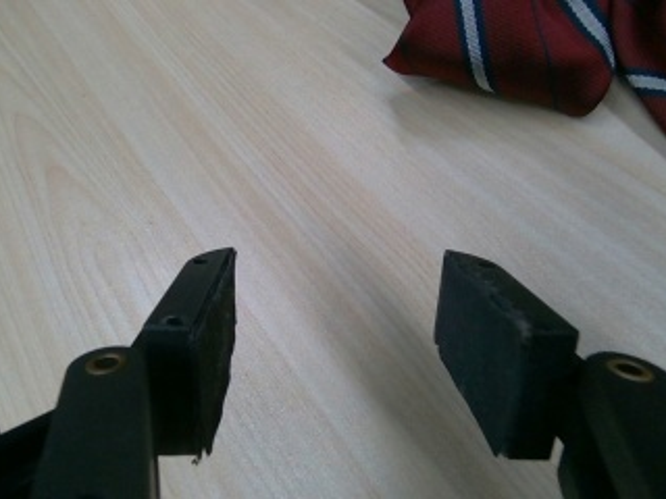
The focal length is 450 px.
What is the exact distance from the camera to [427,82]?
16.7 cm

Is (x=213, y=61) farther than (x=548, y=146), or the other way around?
(x=213, y=61)

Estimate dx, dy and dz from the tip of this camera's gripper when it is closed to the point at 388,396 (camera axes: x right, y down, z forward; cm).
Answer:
(1.8, 3.8, 2.7)

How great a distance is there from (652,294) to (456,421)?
6.5cm

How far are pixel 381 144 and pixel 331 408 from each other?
9.2 centimetres

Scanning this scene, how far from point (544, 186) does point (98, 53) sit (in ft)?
0.66

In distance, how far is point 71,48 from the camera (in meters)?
0.21

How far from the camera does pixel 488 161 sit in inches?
6.07

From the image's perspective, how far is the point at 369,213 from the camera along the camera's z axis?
0.16 metres

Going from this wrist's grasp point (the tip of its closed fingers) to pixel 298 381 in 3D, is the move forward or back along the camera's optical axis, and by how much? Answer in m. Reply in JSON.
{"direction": "forward", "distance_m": 0.033}

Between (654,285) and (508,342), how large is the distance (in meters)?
0.09

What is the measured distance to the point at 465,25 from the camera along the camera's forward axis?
0.450 feet

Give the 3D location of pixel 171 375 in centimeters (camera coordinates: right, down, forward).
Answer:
(-2.5, 2.0, 6.9)

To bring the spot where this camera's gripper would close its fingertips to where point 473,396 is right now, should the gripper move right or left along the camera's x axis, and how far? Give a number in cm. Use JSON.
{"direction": "right", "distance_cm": 2.8}

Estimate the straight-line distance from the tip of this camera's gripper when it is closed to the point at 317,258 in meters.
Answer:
0.04

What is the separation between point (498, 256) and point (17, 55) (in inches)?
9.86

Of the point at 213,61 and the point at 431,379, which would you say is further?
the point at 213,61

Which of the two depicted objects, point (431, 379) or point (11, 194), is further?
point (11, 194)

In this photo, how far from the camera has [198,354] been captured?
0.07 m

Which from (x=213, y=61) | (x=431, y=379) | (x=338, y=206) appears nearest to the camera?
(x=431, y=379)

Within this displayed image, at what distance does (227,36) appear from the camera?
0.19 m

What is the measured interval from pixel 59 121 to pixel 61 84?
0.85 inches

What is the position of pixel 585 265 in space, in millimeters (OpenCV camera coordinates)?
(74, 5, 139)

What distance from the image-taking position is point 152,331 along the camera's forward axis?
0.07 metres

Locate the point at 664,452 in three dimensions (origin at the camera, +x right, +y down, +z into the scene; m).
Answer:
(0.038, 0.023, 0.055)

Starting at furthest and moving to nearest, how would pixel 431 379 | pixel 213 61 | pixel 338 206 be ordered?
pixel 213 61
pixel 338 206
pixel 431 379

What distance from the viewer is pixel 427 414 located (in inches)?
5.35
